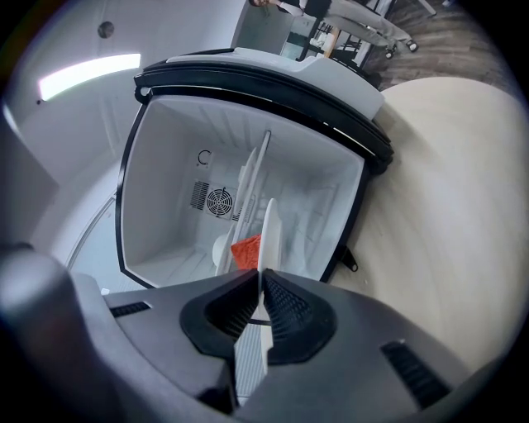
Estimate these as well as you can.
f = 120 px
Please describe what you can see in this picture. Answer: Your gripper is holding something thin and white in front of an open, cooler-like box with a light grey interior and black trim, on a pale table in a room with a ceiling light.
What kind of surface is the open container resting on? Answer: A pale tabletop.
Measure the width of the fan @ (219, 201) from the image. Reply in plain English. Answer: Something like 3.3 in.
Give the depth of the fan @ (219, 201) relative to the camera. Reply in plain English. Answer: About 14.6 in from the camera.
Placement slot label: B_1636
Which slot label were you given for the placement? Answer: The placement slot label is B_1636.
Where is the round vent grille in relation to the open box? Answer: The round vent grille is inside the open box, on its inner wall.
